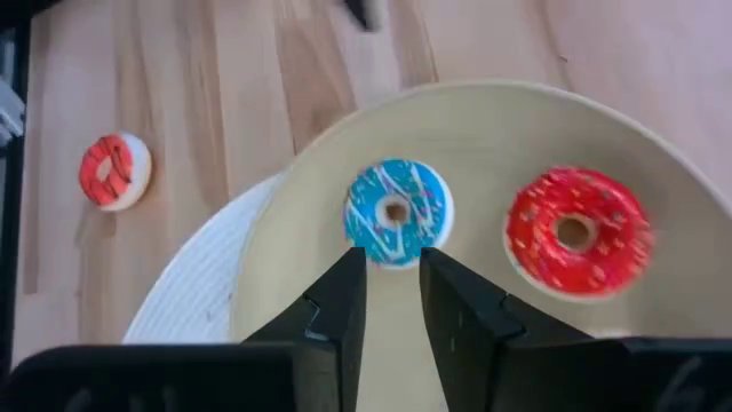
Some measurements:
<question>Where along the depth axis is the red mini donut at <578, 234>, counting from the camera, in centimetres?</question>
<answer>roughly 13.6 cm</answer>
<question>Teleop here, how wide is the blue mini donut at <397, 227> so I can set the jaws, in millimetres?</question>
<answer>roughly 46 mm</answer>
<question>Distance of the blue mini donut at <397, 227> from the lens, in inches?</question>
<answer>roughly 6.2 in</answer>
